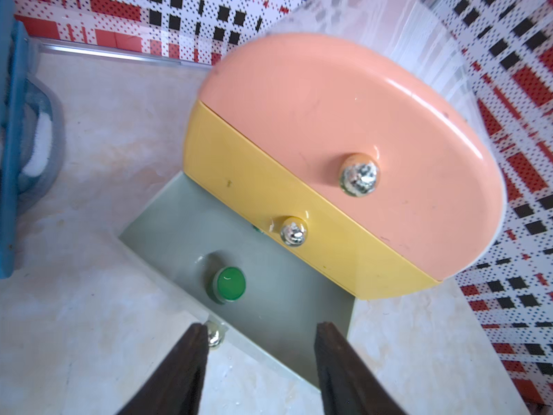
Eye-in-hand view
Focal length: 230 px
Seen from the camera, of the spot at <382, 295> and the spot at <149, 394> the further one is the spot at <382, 295>.
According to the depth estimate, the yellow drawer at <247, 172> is 7 inches from the camera.
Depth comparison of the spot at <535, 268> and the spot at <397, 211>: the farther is the spot at <535, 268>.
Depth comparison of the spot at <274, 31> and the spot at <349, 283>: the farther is the spot at <349, 283>.
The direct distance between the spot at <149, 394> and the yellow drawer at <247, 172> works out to 5 inches.
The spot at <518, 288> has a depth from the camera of 19 inches.
